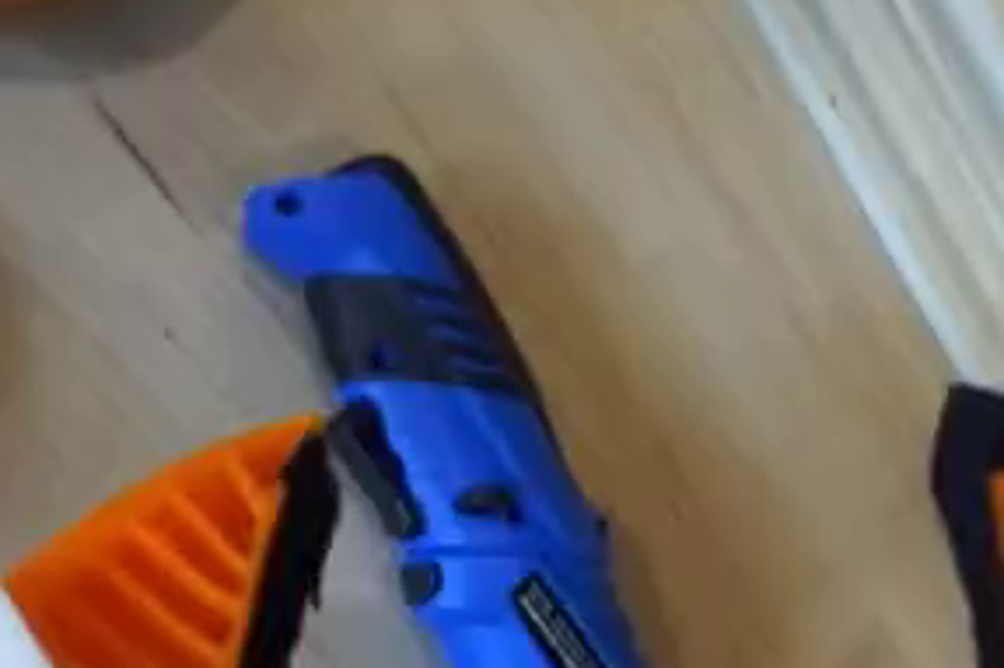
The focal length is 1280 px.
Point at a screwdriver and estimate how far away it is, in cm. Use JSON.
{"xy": [481, 578], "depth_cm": 30.1}
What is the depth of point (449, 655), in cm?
30.8
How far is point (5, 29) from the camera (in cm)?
30.0
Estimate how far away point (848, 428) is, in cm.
41.0
